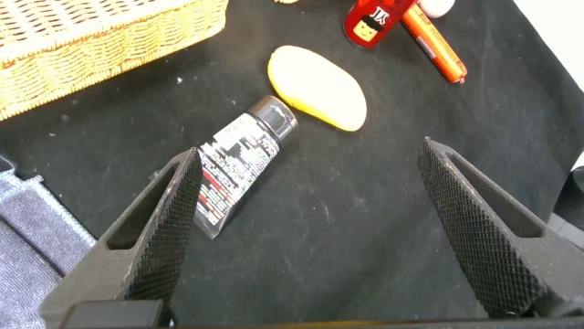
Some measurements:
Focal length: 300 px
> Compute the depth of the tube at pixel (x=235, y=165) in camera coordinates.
Approximately 258 millimeters.
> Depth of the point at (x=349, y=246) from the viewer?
It's 302 millimeters away.
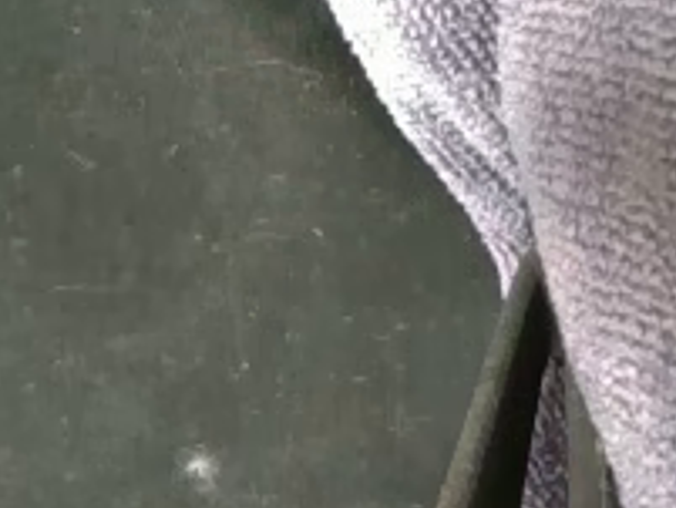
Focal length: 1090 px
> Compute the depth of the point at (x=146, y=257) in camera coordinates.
Approximately 112 millimeters.
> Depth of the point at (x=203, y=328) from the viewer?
It's 115 millimeters away.
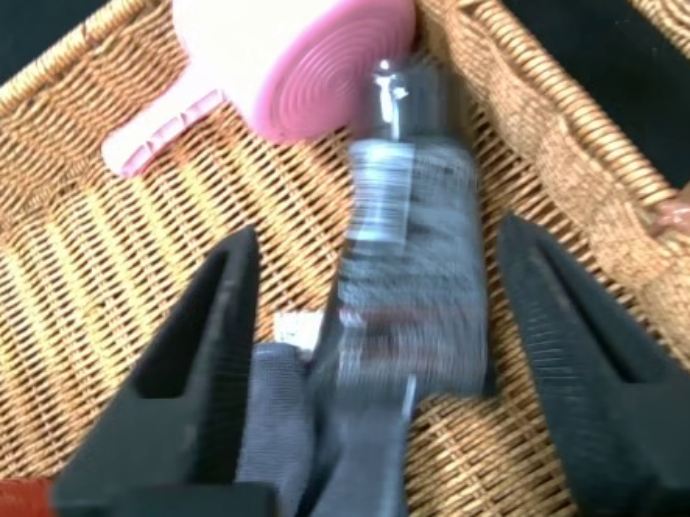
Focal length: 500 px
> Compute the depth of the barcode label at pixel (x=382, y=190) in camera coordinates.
Approximately 193 millimeters.
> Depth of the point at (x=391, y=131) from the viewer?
It's 195 millimeters away.
